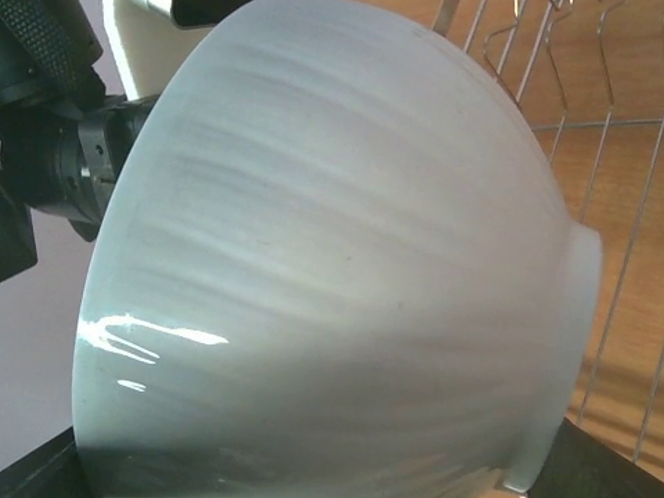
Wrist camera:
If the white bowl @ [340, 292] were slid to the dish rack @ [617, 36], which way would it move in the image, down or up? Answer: Up
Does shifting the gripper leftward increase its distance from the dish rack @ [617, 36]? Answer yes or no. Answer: Yes
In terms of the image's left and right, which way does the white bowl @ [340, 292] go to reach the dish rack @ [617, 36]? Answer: Right
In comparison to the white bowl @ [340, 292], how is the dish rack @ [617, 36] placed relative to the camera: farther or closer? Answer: Farther
